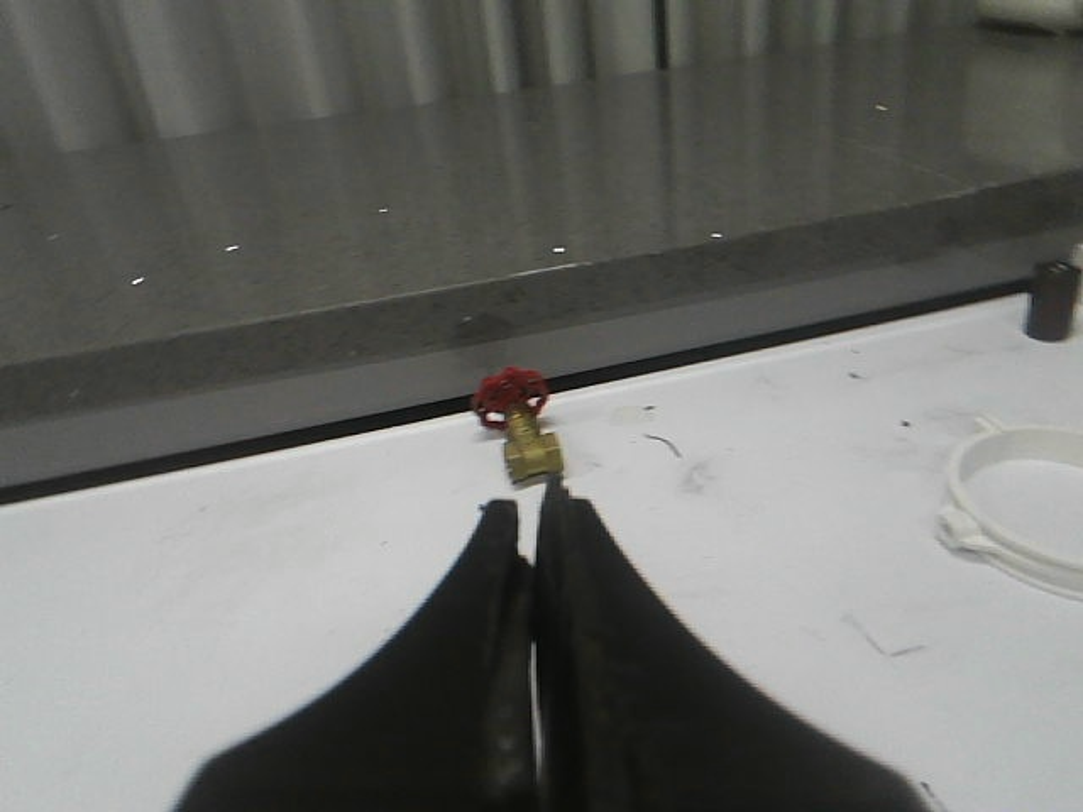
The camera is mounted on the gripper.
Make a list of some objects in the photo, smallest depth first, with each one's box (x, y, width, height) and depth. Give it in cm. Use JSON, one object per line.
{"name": "white plastic ring", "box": [936, 418, 147, 183], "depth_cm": 41.5}
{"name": "brass valve with red handle", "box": [470, 367, 93, 115], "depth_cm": 53.7}
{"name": "black cylinder", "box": [1025, 262, 56, 80], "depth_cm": 58.3}

